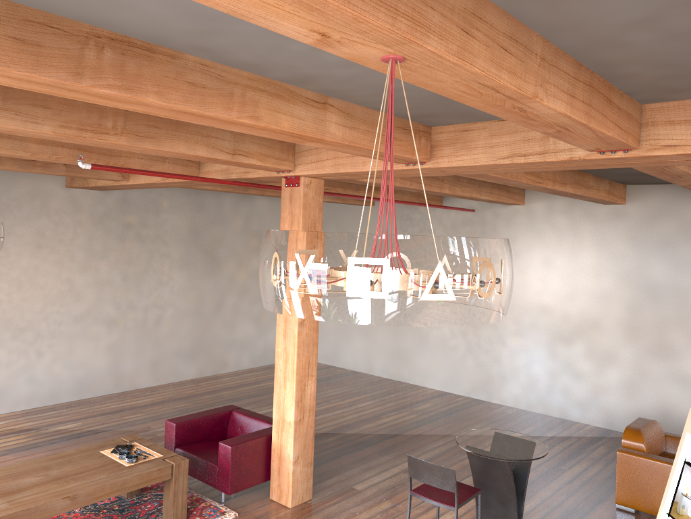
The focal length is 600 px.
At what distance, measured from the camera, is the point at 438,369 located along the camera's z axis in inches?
399

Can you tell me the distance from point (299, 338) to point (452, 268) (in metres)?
4.18

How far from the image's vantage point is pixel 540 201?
9057mm

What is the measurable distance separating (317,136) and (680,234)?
6240 mm

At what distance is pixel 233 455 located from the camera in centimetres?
545

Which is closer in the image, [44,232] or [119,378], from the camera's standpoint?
[44,232]

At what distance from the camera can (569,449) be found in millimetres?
7422

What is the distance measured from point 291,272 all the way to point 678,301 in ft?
25.2

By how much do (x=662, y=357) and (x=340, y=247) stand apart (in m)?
7.78

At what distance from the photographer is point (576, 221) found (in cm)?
869

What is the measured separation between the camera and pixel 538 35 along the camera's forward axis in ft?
7.95

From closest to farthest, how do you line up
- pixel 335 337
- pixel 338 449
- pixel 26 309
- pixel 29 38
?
pixel 29 38, pixel 338 449, pixel 26 309, pixel 335 337

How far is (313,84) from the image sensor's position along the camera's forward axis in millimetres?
3367

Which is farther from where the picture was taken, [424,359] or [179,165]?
[424,359]

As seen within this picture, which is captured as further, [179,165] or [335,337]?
[335,337]

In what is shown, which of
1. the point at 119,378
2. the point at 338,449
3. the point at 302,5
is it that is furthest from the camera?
the point at 119,378

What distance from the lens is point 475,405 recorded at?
366 inches

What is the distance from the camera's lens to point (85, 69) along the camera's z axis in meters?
2.51

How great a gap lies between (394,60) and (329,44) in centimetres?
24

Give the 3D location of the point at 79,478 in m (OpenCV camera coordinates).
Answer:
(-2.10, 1.95, 4.72)

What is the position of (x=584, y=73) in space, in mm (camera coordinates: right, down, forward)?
(1127, -748, 2824)

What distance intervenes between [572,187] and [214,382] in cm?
654

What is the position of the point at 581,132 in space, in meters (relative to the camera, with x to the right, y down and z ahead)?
(1.22, -0.51, 3.08)
